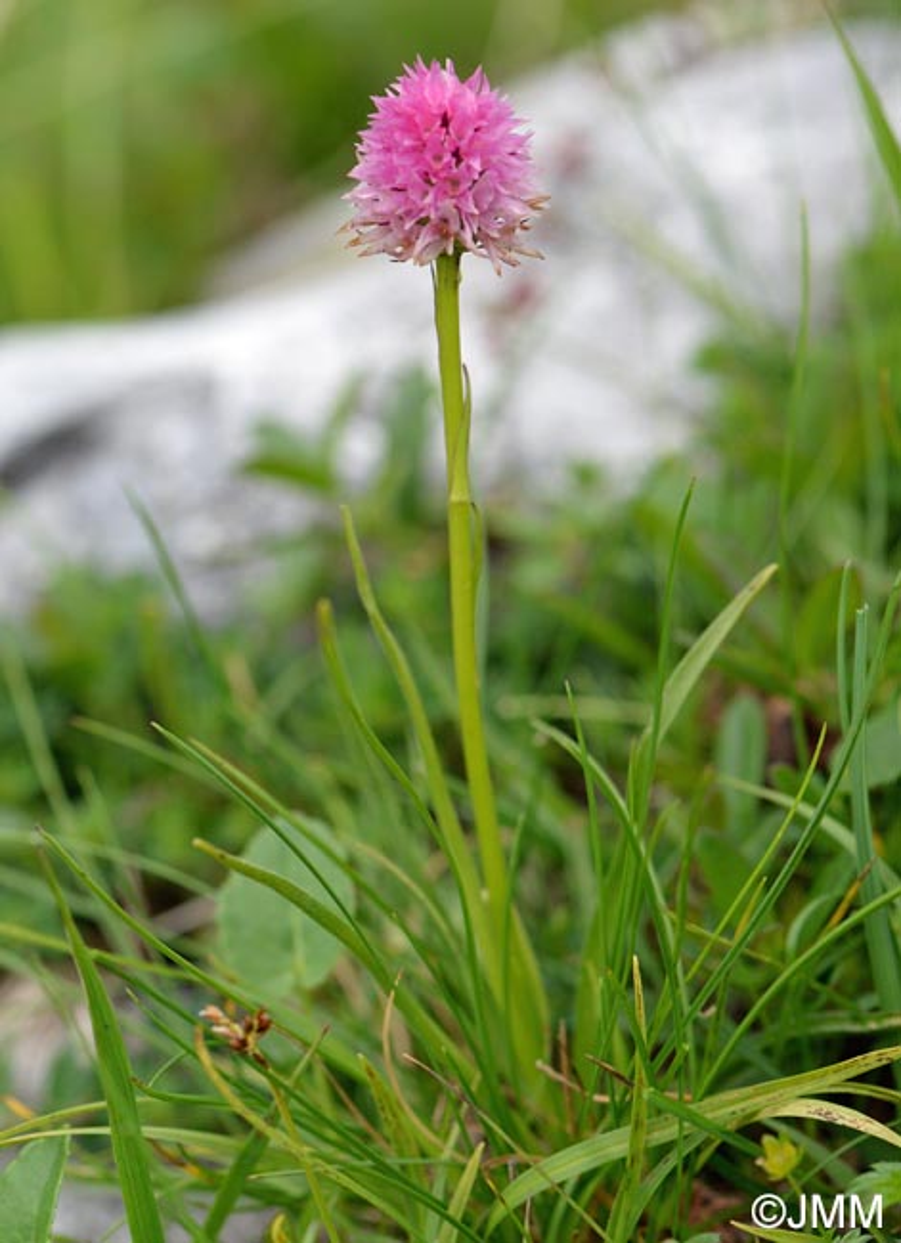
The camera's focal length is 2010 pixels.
Answer this for the image: the green leaf at pixel (699, 664) closer to the camera than the spot at pixel (396, 171)?
No
Work out how far the green stem is from the camera's viewpoint. Use cm.
About 23.2 centimetres
Next, the distance between the green leaf at pixel (699, 664) and the green stem at pixel (463, 582). Use cm.
About 3.6 centimetres
Tell me the distance from the camera to the spot at pixel (892, 997). Use cm.
About 24.4 centimetres
Quick sanity check: the spot at pixel (263, 930) more than 10 centimetres out from the camera?
Yes
What's the camera depth reading for the spot at pixel (494, 138) (cm)?
About 21.5 centimetres
